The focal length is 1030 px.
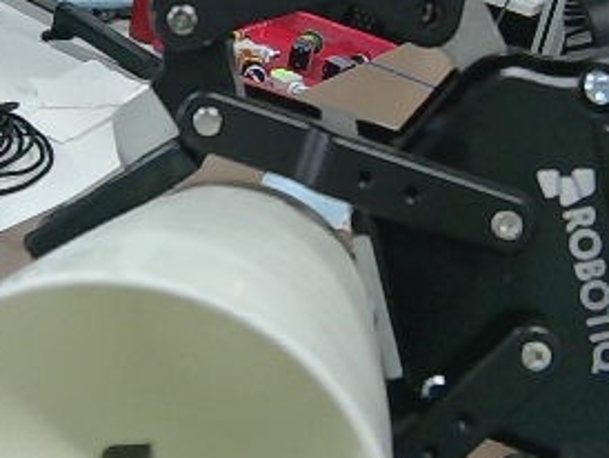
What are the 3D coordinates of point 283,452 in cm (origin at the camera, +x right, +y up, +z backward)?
(-0.4, -3.9, -18.8)

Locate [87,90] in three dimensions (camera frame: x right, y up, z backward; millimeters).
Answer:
(-266, 171, -1254)

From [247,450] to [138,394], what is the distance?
22mm

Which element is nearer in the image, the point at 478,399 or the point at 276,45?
the point at 478,399

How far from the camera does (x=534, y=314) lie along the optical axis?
0.198 metres

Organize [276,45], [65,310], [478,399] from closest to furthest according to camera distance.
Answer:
[65,310] → [478,399] → [276,45]

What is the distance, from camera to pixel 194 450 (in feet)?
0.644

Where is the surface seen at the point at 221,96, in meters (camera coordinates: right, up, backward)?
(-0.015, 0.024, -0.186)

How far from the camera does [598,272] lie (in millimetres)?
195

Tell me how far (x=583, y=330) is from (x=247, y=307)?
0.089 meters

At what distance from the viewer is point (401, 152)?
19.2cm

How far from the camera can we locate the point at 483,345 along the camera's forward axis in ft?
0.656

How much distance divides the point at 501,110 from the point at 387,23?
0.026 meters

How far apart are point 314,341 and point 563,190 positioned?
7.5cm

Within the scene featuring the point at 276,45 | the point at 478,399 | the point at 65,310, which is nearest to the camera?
the point at 65,310

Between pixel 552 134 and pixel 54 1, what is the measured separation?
52.72 inches

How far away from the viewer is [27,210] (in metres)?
0.991

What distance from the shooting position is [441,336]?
0.201 metres

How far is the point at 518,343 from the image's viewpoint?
194 millimetres

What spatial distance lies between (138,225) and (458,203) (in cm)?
5.9

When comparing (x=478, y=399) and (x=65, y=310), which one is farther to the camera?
(x=478, y=399)

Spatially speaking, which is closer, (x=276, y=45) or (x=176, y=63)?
(x=176, y=63)

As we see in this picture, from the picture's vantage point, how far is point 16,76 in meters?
1.248
